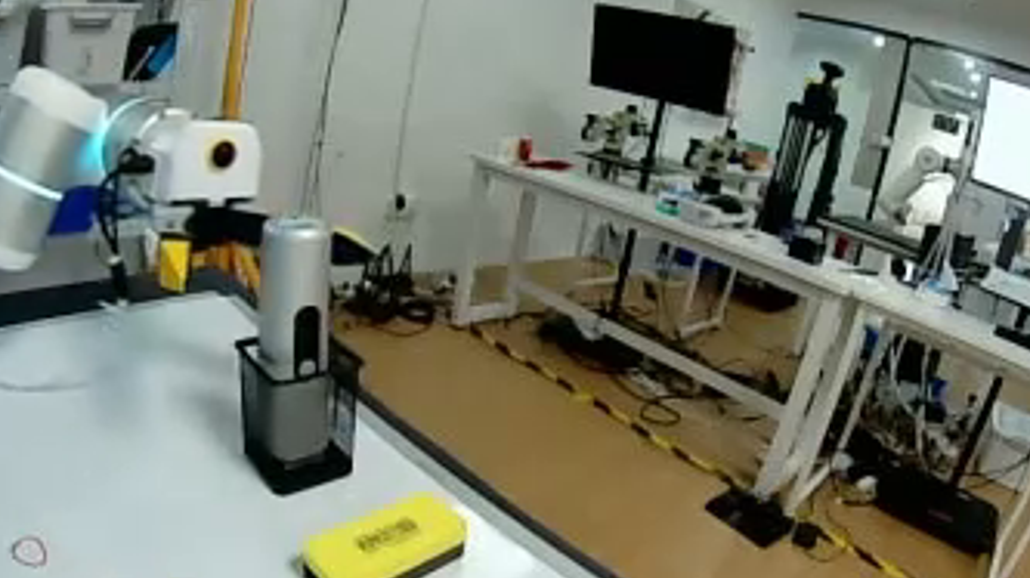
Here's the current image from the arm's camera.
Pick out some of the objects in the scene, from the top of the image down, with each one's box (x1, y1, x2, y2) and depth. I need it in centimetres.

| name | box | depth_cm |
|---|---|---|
| black monitor | [591, 3, 736, 114] | 238.1 |
| white plastic bin | [40, 3, 139, 83] | 122.3 |
| black mesh pen holder | [235, 337, 362, 495] | 43.0 |

